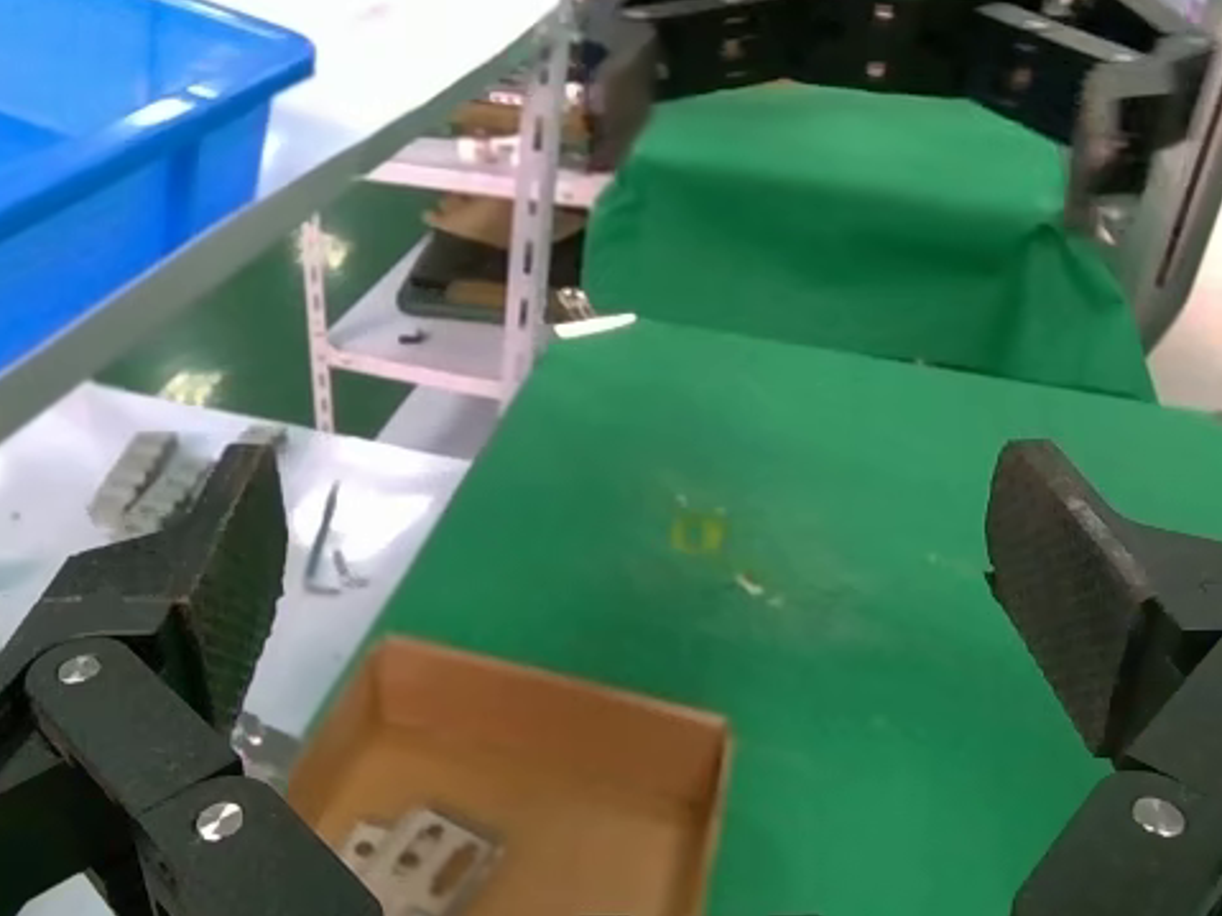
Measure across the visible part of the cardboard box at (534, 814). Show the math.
Physical size ≈ 19.4 cm
Edge pixels: (301, 757), (710, 857)
Apparent size = √((710 − 301)² + (857 − 757)²) = 421 px
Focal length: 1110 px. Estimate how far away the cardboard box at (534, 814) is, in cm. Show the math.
Distance = focal length × physical size ÷ apparent size = 1110 × 19.4 ÷ 421 = 51.1 cm
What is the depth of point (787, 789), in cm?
55.5
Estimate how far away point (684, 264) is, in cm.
145.9
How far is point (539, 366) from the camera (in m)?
0.90
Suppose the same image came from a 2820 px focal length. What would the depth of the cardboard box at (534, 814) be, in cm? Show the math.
Distance = focal length × physical size ÷ apparent size = 2820 × 19.4 ÷ 421 = 129.9 cm
